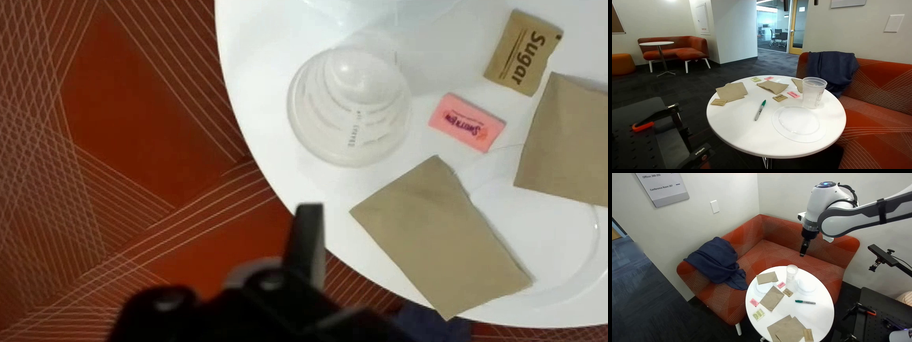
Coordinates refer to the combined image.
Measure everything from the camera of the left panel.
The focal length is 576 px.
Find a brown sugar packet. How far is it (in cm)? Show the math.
Pixel: (524, 52)
Endpoints: (508, 87), (539, 19)
Span in pixels = sqrt((539 - 508)**2 + (87 - 19)**2) = 75 px
Physical span ~ 6.3 cm
Depth = focal length * physical span / span in pixels = 576 * 6.3 / 75 = 48.4 cm
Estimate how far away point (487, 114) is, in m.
0.522
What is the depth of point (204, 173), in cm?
88.2
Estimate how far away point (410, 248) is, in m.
0.582
